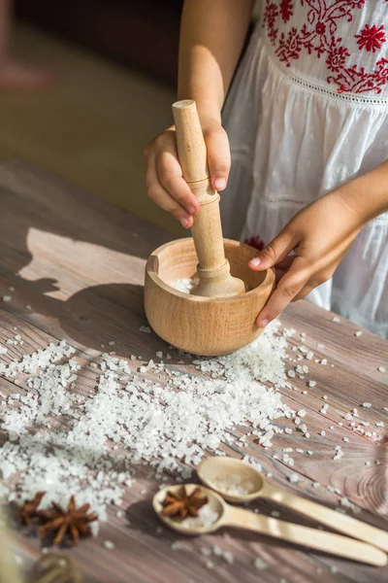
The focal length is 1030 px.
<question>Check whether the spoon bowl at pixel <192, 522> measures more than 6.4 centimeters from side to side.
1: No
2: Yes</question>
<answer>1: No</answer>
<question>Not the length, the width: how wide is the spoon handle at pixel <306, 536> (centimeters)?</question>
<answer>1.2 centimeters.</answer>
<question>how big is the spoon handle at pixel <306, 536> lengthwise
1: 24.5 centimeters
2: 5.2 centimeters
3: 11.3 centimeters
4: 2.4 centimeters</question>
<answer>3: 11.3 centimeters</answer>
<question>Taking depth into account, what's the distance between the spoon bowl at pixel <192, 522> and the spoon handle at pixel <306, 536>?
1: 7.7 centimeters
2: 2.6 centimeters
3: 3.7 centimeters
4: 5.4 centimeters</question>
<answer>1: 7.7 centimeters</answer>
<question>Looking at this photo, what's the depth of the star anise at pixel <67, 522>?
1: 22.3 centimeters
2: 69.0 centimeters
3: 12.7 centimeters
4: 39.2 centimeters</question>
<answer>2: 69.0 centimeters</answer>
